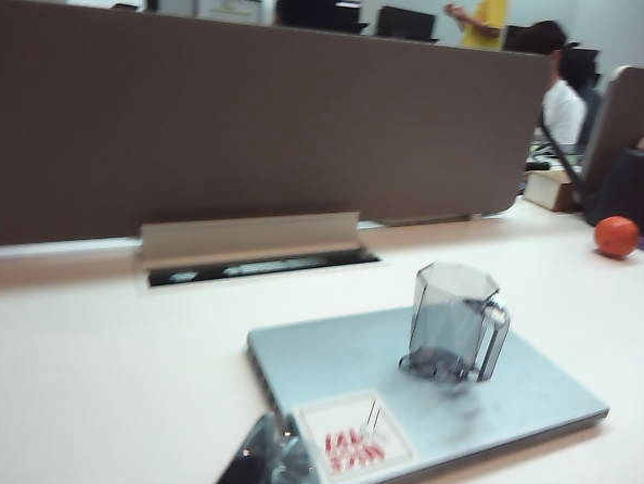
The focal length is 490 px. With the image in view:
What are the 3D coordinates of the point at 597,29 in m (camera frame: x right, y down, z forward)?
(2.766, -2.127, 4.905)

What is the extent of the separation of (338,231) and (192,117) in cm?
31.6

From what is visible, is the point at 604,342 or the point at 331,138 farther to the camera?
the point at 331,138

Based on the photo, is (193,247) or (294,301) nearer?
(294,301)

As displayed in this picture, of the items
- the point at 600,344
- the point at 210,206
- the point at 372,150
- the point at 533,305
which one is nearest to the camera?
the point at 600,344

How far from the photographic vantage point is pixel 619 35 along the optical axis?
4.780 m

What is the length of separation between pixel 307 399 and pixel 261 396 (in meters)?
0.055

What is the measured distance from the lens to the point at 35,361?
0.515 meters

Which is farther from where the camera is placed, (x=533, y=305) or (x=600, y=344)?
(x=533, y=305)

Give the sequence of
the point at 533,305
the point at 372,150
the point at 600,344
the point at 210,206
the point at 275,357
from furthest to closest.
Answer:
1. the point at 372,150
2. the point at 210,206
3. the point at 533,305
4. the point at 600,344
5. the point at 275,357

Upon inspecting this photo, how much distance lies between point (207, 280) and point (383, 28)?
10.056 feet

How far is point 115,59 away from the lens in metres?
0.641

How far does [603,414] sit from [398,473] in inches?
9.66

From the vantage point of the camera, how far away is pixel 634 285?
0.837 m

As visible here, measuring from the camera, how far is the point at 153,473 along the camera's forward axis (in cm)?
40.6

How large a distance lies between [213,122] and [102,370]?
0.382 meters

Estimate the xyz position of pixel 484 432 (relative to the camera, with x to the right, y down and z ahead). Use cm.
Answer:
(14.9, 17.5, 45.7)

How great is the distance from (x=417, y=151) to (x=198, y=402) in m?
0.610

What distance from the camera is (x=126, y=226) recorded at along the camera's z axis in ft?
2.463

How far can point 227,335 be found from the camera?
58.9cm

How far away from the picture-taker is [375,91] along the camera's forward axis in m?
0.814

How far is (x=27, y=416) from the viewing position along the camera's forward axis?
1.472 ft

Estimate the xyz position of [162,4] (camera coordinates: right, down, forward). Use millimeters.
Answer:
(-1433, -2125, 4420)
